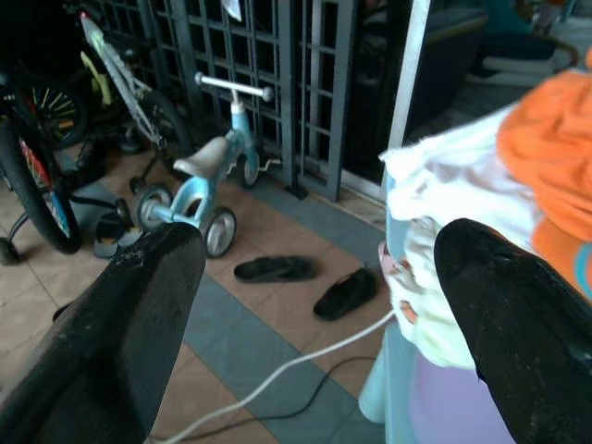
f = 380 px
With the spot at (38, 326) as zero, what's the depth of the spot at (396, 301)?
About -68.6 cm.
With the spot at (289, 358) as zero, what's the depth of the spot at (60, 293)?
About 15.1 cm.
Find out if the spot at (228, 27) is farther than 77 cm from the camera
Yes.
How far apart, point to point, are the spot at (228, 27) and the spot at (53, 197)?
About 81.1 cm.
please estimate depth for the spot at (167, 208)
About 127.4 cm.
